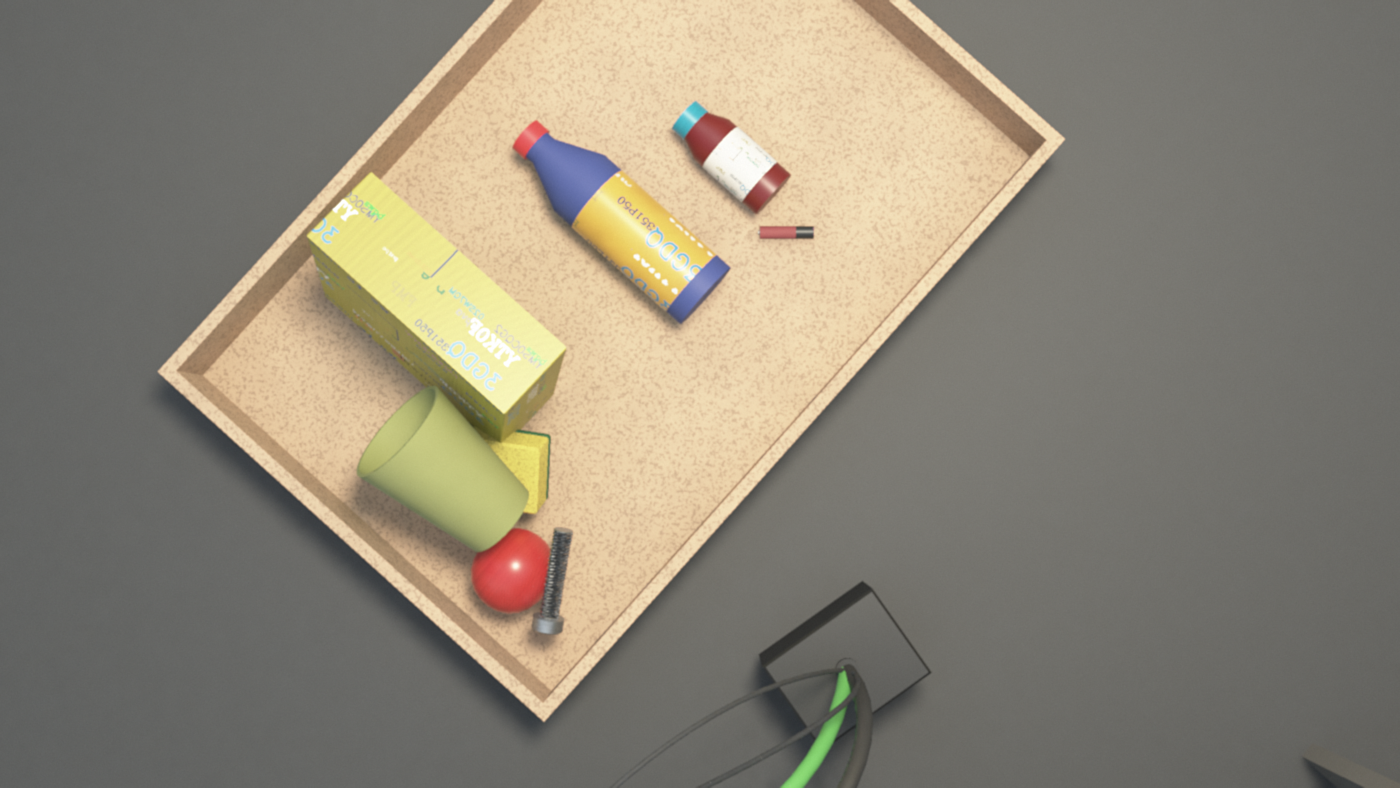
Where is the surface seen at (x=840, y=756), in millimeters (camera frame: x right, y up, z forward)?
(113, -292, 1395)

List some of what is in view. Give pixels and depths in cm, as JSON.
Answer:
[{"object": "bolt", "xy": [554, 585], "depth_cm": 133.7}, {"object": "box", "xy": [435, 310], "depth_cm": 122.7}]

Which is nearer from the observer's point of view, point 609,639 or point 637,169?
point 609,639

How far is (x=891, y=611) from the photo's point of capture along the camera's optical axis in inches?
55.09

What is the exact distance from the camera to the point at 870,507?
1402 millimetres

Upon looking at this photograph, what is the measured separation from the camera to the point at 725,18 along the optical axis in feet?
4.642

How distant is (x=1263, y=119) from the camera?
55.66 inches

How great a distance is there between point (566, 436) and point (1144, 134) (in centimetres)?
53.1

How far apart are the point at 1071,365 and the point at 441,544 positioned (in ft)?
1.739

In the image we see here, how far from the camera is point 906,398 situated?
4.612 feet

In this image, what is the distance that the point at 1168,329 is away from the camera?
1.407 meters

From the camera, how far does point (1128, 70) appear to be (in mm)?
1416

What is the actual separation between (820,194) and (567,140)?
0.210 m

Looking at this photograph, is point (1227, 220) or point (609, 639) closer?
point (609, 639)

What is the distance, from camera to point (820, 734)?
121.9 cm

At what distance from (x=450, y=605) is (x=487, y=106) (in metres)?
0.404

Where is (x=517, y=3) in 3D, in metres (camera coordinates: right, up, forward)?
(-0.143, 0.306, 1.361)
